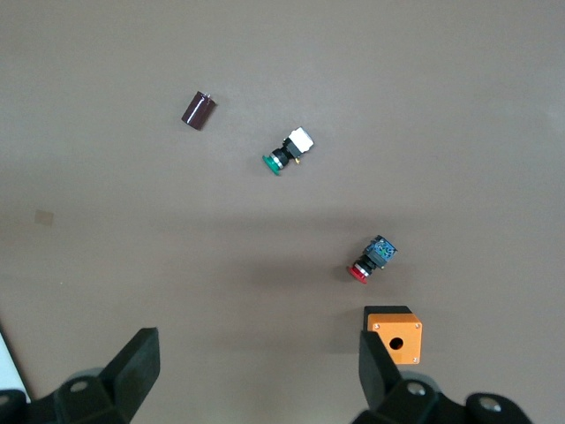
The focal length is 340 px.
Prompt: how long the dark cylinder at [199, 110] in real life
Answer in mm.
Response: It comes to about 53 mm.

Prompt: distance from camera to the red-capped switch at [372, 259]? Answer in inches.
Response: The camera is 21.6 in from the red-capped switch at [372, 259].

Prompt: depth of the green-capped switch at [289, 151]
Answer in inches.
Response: It's 20.6 in away.

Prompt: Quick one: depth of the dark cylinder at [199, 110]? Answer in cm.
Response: About 51.5 cm.

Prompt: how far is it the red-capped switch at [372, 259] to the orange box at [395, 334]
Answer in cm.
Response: Around 12.1 cm, point to point.

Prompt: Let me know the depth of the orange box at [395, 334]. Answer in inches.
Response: I'd say 20.9 in.

